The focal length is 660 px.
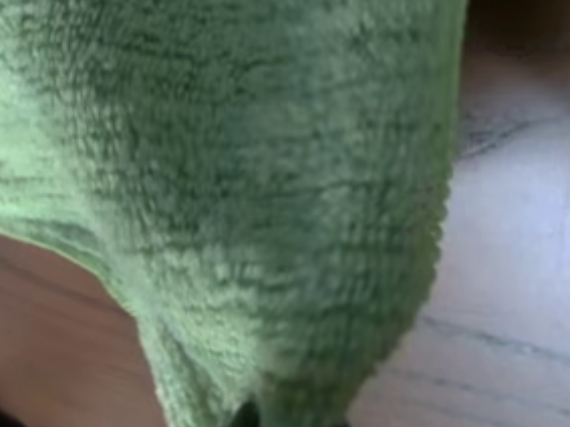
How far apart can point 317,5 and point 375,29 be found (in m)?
0.015

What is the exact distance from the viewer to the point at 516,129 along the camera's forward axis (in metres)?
0.138

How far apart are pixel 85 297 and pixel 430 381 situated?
6.32 inches

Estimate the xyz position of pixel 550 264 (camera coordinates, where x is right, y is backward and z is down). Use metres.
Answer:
(0.061, -0.149, 0.012)

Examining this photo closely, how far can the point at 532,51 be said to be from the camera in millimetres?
129

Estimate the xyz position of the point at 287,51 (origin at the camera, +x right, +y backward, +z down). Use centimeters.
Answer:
(0.0, -14.7, -3.6)

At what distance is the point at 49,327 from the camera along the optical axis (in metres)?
0.320

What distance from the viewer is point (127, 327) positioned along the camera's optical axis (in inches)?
10.83

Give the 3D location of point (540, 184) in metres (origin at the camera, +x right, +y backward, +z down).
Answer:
(0.055, -0.141, -0.006)

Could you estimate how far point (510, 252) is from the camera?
0.154 metres

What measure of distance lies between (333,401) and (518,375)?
101 millimetres

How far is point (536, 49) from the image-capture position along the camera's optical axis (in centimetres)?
12.8

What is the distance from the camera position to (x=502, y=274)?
15.8cm

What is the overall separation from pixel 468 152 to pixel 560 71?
2.7 cm

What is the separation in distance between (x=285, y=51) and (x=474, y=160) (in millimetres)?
49

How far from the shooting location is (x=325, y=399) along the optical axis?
86mm

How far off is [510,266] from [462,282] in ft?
0.046

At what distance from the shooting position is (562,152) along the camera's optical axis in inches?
5.31
